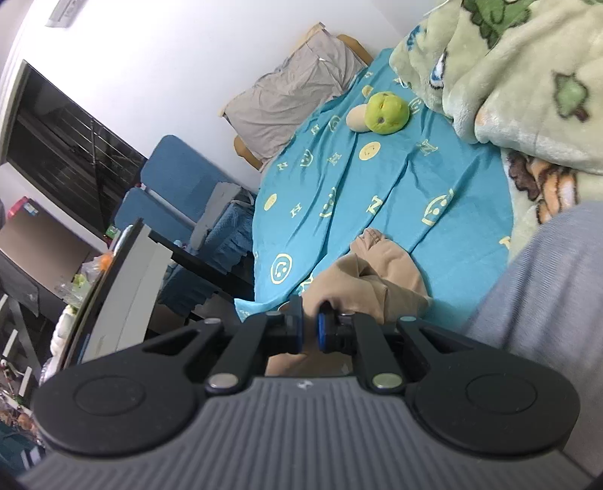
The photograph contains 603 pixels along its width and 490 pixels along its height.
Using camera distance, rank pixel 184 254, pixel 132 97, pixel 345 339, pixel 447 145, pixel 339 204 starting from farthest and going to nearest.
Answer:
1. pixel 132 97
2. pixel 184 254
3. pixel 339 204
4. pixel 447 145
5. pixel 345 339

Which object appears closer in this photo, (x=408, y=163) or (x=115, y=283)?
(x=408, y=163)

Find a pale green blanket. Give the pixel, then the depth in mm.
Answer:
(509, 68), 216 mm

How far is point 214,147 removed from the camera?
1471 millimetres

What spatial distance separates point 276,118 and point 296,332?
4.064 ft

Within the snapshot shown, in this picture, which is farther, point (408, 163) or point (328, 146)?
point (328, 146)

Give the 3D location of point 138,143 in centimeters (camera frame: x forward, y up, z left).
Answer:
(139.0, 54.3, 100.7)

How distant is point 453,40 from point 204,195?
151.6 centimetres

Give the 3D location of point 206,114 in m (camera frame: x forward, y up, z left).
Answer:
(1.351, 0.650, 0.542)

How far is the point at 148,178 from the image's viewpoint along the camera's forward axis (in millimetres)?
1467

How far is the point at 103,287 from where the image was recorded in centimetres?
64.8

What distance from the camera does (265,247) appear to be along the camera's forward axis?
32.10 inches

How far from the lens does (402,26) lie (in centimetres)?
107.0

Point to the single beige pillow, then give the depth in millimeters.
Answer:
(293, 94), 1140 millimeters

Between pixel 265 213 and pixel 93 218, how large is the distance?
169.3 cm

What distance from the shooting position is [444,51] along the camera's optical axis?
0.343m

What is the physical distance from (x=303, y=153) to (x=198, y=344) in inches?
38.87

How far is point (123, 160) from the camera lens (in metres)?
1.486

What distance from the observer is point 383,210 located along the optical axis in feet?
1.662
